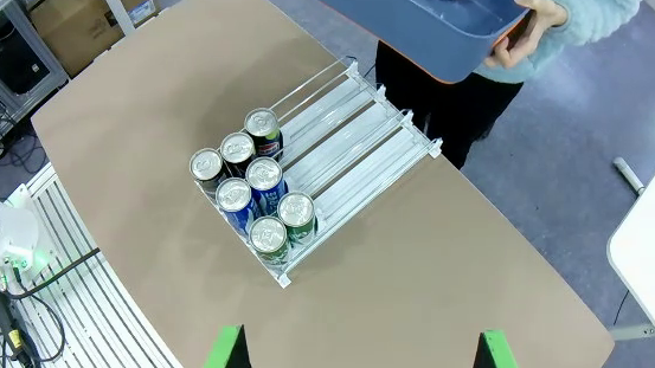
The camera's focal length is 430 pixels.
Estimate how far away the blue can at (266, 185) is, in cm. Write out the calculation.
Real size ≈ 4.5 cm
Edges: (253, 190), (283, 180)
Apparent size = sqrt((283 - 253)^2 + (190 - 180)^2) = 32 px
Depth = focal length * real size / apparent size = 430 * 4.5 / 32 = 60.5 cm
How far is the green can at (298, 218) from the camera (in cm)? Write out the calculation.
Real size ≈ 4.4 cm
Edges: (285, 224), (314, 211)
Apparent size = sqrt((314 - 285)^2 + (224 - 211)^2) = 32 px
Depth = focal length * real size / apparent size = 430 * 4.4 / 32 = 59.1 cm
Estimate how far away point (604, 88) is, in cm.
197.3
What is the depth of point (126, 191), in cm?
72.4
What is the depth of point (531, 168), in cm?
180.1
